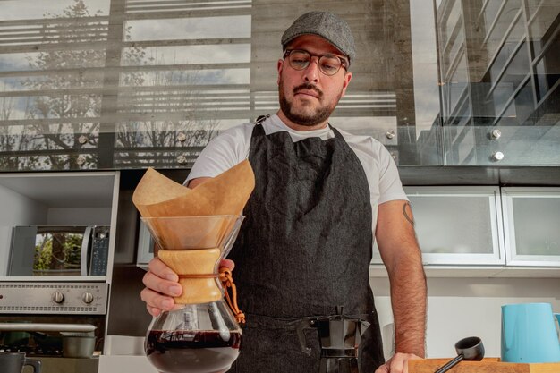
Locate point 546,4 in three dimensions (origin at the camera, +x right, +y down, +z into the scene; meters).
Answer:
(1.19, -0.81, 2.64)

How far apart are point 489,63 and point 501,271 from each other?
96 cm

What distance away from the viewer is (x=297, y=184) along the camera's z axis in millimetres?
1356

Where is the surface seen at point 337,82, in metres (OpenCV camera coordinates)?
(0.14, -0.25, 1.44)

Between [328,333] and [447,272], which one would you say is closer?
[328,333]

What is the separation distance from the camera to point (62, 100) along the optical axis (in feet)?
9.14

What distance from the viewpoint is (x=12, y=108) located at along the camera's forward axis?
9.20ft

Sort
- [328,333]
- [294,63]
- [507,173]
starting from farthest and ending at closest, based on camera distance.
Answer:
1. [507,173]
2. [294,63]
3. [328,333]

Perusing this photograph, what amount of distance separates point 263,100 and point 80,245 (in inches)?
41.8

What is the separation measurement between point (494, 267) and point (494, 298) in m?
0.40

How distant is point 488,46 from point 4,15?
2307mm

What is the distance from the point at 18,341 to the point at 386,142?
72.9 inches

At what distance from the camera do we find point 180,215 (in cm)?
56

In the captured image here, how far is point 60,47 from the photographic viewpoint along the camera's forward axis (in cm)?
283

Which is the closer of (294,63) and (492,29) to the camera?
(294,63)

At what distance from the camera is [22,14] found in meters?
2.88

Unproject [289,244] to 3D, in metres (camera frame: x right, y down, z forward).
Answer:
(0.02, 0.13, 1.27)

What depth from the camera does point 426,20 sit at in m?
2.73

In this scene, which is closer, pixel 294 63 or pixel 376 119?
pixel 294 63

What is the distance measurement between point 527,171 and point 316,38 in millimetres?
1562

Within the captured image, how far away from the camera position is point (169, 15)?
2.84 meters

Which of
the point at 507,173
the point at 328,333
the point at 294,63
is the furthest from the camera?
the point at 507,173

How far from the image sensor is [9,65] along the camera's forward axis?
284 centimetres
